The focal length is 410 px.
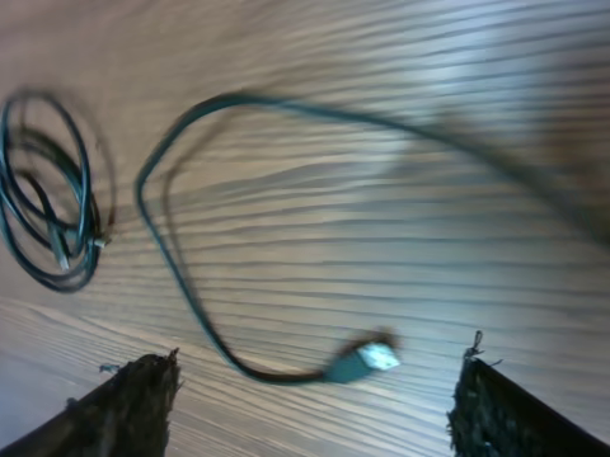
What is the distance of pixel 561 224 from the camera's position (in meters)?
0.146

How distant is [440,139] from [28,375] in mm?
488

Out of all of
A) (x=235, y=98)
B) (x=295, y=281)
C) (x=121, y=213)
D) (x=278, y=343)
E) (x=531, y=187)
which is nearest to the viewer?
(x=531, y=187)

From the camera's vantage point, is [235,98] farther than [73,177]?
No

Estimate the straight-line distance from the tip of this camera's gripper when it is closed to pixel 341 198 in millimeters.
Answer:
104

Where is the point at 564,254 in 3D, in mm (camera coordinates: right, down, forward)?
(97, 10, 149)

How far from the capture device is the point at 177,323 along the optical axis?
11.05 inches

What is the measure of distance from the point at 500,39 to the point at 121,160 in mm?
210

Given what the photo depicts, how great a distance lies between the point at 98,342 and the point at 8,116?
0.183 metres

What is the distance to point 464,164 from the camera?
15.5 centimetres

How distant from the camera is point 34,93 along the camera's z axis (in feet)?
0.871

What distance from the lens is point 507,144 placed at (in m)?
0.145

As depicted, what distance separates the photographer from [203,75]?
0.651ft

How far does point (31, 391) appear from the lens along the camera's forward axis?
45.7 centimetres

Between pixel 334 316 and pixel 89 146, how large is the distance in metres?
0.183

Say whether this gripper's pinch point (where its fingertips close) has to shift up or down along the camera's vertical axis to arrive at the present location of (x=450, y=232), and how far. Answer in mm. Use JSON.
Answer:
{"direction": "up", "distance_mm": 33}

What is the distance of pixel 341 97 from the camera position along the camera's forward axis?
169mm

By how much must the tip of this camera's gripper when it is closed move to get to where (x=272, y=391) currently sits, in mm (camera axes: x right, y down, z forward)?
(-23, 68, 164)

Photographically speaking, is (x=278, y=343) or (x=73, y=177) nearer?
(x=278, y=343)

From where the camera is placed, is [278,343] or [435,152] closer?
[435,152]

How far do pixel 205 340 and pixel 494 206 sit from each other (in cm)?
20.0

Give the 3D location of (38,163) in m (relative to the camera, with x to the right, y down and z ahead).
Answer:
(-0.185, -0.046, 0.291)

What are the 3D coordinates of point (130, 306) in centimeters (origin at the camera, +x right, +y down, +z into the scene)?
(-12.6, 5.6, 30.1)

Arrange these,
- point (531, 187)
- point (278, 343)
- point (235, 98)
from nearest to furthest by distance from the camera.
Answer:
point (531, 187) < point (235, 98) < point (278, 343)

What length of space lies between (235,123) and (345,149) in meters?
0.058

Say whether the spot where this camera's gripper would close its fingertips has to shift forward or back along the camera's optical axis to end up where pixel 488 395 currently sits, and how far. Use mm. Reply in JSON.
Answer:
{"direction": "back", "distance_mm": 17}

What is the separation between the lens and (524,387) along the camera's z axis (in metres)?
0.176
